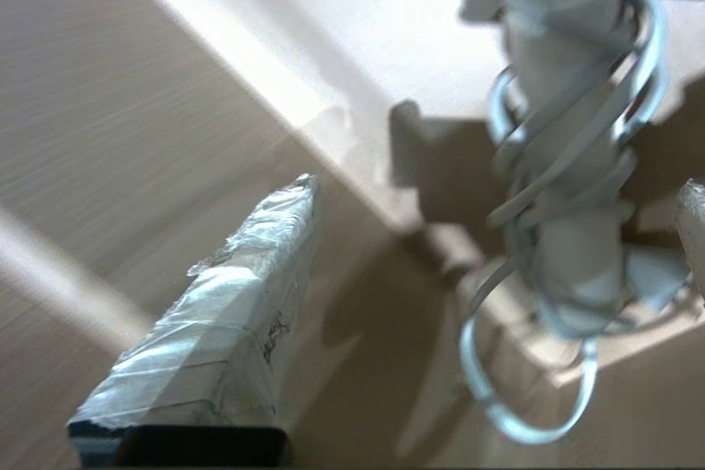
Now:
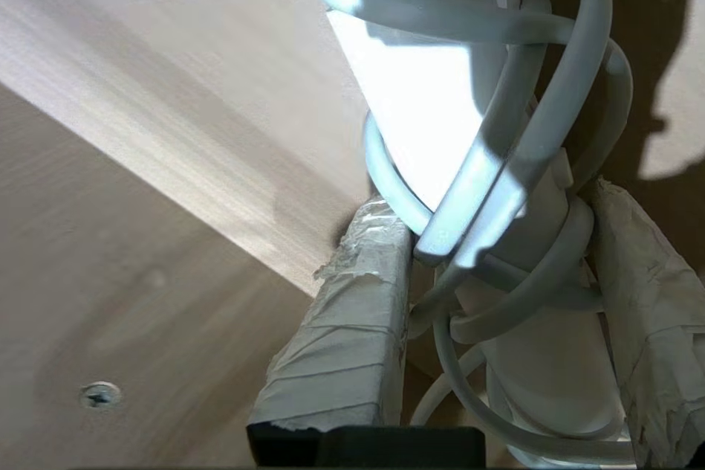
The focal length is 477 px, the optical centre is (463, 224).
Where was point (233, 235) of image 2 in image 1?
[308, 135]
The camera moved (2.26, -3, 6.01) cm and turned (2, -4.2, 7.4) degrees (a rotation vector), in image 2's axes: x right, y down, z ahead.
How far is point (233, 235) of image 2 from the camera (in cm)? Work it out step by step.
In image 1: (308, 135)
Lens distortion: small
Corrected for the turn = (308, 135) rotated by (-2, 4.2, -7.4) degrees = (338, 172)
Shift in x = 338 - 233 = 105 px
Pixels from centre = 338 - 463 = -125 px
Depth = (focal length · move right - pixels from centre · move ahead) / shift = (477 · 2.26 - (-125) · 6.01) / 105 = (1078.02 - (-751.25)) / 105 = 1829.27 / 105 = 17.4 cm
